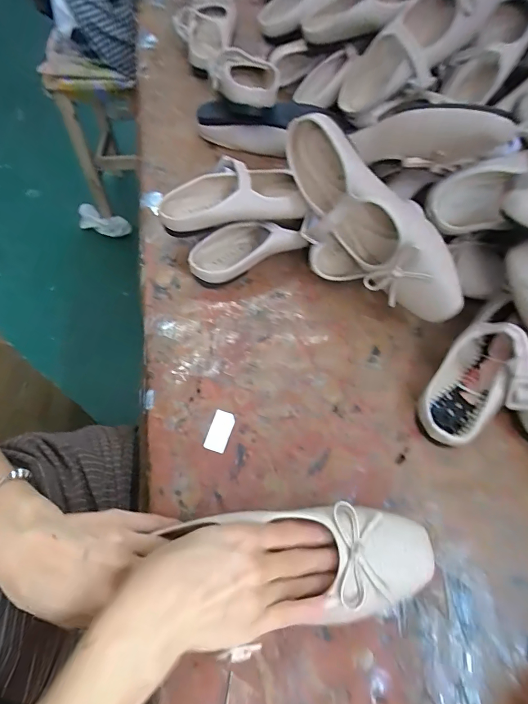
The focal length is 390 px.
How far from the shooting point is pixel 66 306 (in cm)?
135.3

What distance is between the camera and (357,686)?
0.990 ft

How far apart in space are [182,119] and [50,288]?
3.184ft

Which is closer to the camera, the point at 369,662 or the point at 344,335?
the point at 369,662

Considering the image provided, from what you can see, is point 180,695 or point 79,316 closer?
point 180,695

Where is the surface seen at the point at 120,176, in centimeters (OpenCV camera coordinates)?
(-58.3, -71.3, 159.2)

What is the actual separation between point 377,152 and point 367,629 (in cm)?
44.5

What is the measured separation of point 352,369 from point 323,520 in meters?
0.17

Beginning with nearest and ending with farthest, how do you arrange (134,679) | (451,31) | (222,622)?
(134,679) → (222,622) → (451,31)

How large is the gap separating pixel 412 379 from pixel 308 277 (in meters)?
0.17

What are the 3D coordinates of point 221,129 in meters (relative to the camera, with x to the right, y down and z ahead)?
(-0.064, -0.332, 0.587)

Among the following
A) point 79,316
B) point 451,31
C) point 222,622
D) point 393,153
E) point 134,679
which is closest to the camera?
point 134,679

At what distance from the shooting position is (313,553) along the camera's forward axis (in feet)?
1.03

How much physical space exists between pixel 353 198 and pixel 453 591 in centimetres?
36.1

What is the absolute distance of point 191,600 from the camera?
0.25m

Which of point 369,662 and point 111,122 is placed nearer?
point 369,662

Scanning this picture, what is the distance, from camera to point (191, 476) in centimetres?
37.6

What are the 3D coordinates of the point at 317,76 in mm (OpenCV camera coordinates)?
(89, -458, 653)

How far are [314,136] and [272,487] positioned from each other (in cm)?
35.1

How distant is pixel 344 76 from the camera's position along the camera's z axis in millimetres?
538

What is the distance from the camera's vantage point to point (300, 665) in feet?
1.01

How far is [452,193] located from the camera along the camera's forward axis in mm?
415

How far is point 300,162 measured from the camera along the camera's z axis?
0.43 m
